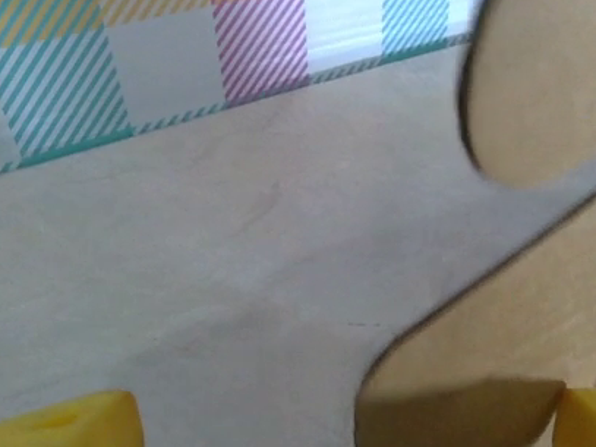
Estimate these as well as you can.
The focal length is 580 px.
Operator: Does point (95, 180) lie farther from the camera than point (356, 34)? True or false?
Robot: false
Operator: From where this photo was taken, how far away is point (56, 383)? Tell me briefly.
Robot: Maybe 29.4 centimetres.
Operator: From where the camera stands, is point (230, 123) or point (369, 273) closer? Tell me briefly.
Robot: I'd say point (369, 273).
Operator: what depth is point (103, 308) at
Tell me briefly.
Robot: 33.1 centimetres, roughly.
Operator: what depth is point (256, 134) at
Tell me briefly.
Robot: Somewhere near 46.7 centimetres.
